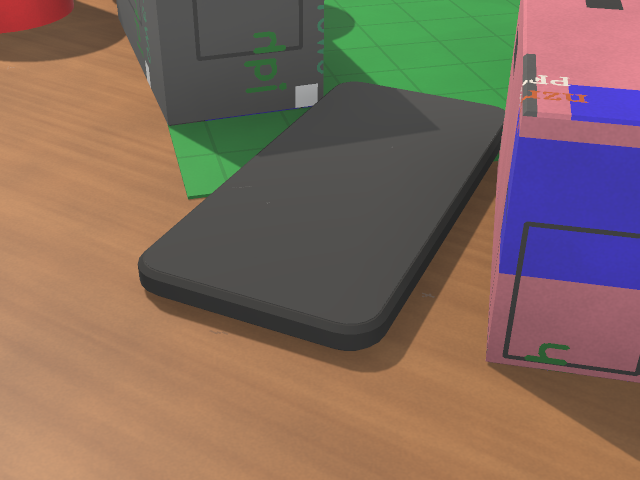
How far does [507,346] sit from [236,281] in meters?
0.07

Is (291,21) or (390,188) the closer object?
(390,188)

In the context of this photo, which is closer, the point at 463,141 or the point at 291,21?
the point at 463,141

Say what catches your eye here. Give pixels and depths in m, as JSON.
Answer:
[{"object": "phone", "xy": [332, 216], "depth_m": 0.247}]

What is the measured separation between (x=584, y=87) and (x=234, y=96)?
0.543ft

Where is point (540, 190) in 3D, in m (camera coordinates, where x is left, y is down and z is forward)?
(-0.047, -0.011, 0.179)

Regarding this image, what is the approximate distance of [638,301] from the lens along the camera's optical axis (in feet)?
0.62

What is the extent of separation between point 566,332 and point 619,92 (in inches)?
2.21

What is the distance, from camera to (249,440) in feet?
0.61

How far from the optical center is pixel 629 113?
170 mm

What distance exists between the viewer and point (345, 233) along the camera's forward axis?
0.784 ft

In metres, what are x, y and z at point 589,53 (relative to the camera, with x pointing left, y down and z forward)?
(-0.064, -0.044, 0.199)

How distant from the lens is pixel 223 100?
0.32 m

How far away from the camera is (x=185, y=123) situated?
12.55 inches

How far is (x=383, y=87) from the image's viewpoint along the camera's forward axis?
12.96 inches

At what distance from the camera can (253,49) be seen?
312 mm

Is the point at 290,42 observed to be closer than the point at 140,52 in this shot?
Yes

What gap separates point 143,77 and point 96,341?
0.582ft
